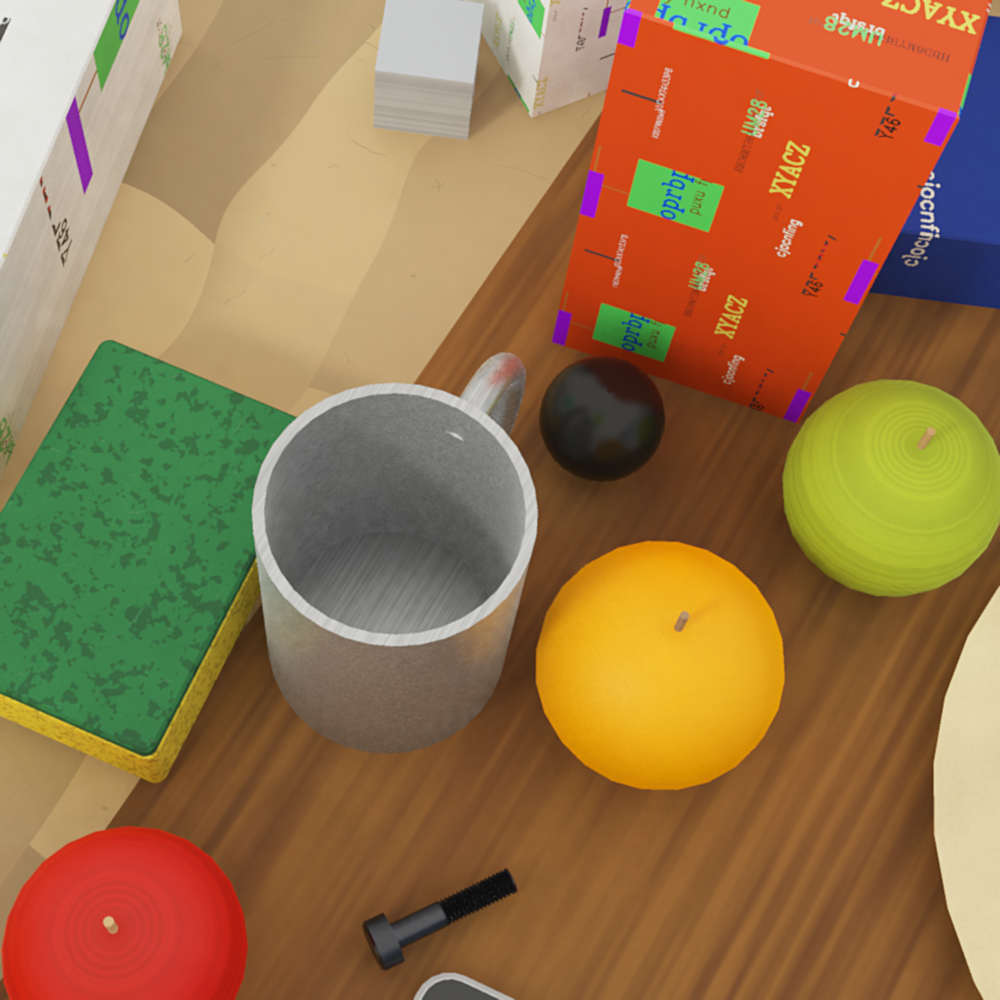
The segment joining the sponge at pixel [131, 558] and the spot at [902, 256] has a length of 26.8 centimetres.
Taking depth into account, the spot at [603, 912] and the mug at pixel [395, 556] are 12.6 centimetres apart.
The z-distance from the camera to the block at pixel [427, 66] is 60.9 centimetres.
